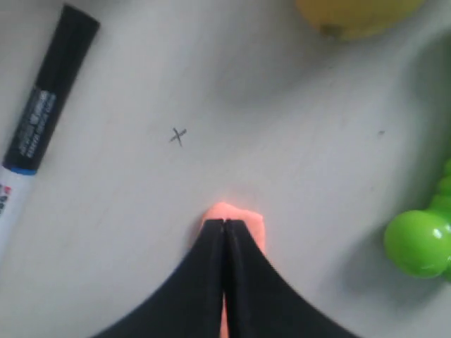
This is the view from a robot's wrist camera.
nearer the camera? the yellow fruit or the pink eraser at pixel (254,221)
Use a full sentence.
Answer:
Of the pink eraser at pixel (254,221) and the yellow fruit, the one nearer the lens is the yellow fruit.
